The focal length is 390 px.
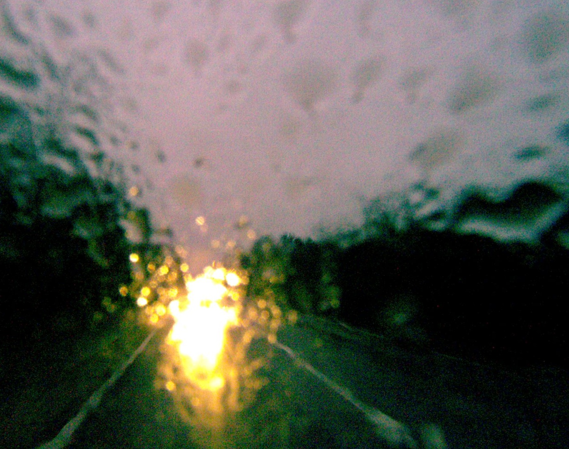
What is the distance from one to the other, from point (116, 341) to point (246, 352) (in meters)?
5.23

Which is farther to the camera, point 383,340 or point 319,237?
point 319,237

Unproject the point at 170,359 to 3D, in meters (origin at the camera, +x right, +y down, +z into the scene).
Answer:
(-2.46, 2.95, 7.95)

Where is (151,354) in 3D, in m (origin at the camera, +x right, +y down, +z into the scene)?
(-3.09, 3.03, 8.43)

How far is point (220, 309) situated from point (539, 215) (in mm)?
22851

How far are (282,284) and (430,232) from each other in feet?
53.7

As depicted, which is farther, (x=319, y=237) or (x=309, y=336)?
(x=319, y=237)

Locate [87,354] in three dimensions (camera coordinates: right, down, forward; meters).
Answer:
(-5.24, 3.45, 9.34)

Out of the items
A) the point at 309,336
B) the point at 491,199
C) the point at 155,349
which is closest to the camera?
the point at 155,349

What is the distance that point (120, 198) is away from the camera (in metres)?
34.9

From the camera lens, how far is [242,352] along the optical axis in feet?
29.3

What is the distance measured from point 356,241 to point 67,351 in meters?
48.5

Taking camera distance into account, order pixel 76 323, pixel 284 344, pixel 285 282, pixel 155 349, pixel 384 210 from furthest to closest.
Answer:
1. pixel 384 210
2. pixel 285 282
3. pixel 76 323
4. pixel 284 344
5. pixel 155 349

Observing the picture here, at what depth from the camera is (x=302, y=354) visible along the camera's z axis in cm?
876

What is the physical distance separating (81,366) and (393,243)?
39.1m

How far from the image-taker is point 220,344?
394 inches

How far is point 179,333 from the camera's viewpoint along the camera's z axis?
40.2 feet

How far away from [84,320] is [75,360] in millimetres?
11327

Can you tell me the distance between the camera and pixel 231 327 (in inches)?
545

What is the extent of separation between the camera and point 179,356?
8328mm

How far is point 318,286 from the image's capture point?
35.5m

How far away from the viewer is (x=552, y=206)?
30168 mm

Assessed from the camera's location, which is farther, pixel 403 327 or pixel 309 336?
pixel 403 327
